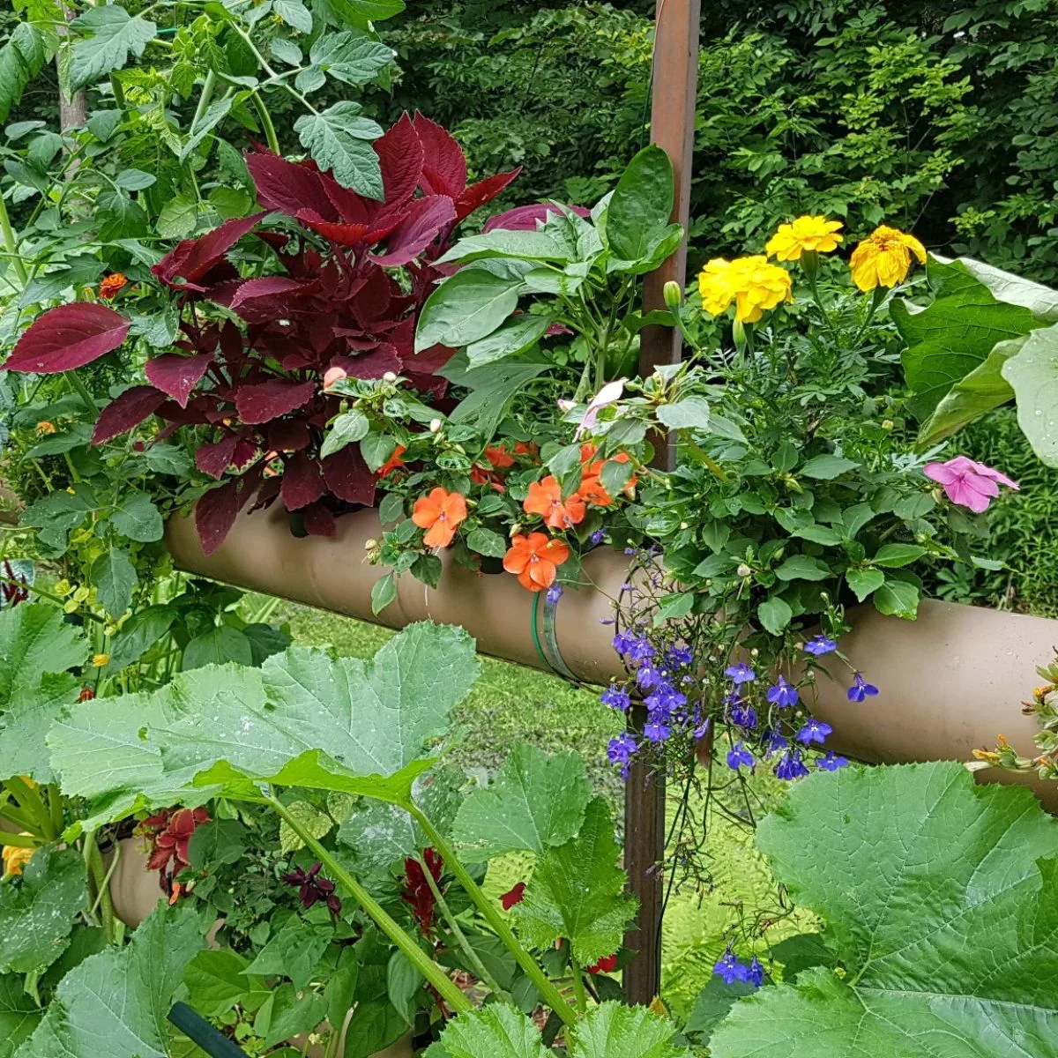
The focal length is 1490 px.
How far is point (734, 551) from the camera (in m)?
1.059
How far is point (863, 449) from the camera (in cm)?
109.7
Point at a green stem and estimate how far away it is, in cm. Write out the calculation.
Position in the image: (380, 914)
Opposite edges: (270, 798), (466, 1011)
Size in the image = sqrt((466 - 270)**2 + (1011 - 798)**2) = 289 px
Actual size ~ 19.7 cm
Distance = focal length * actual size / size in the image = 1490 * 19.7 / 289 = 101.6 cm
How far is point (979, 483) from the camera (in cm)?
102.1
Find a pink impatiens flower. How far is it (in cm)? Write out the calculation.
Position in the image: (968, 481)
Opposite edges: (922, 469), (1016, 490)
Size in the image = sqrt((1016 - 922)**2 + (490 - 469)**2) = 96 px
Actual size ~ 6.6 cm
Distance = focal length * actual size / size in the image = 1490 * 6.6 / 96 = 102.4 cm
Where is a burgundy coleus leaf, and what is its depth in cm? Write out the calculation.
Position in the image: (201, 254)
Opposite edges: (162, 281), (263, 212)
Size in the image = sqrt((263 - 162)**2 + (281 - 212)**2) = 122 px
Actual size ~ 10.8 cm
Distance = focal length * actual size / size in the image = 1490 * 10.8 / 122 = 131.9 cm
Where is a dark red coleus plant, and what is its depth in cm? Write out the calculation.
Position in the image: (287, 324)
Opposite edges: (93, 439), (461, 152)
Size in the image = sqrt((461 - 93)**2 + (439 - 152)**2) = 467 px
Actual size ~ 42.5 cm
Distance = focal length * actual size / size in the image = 1490 * 42.5 / 467 = 135.6 cm
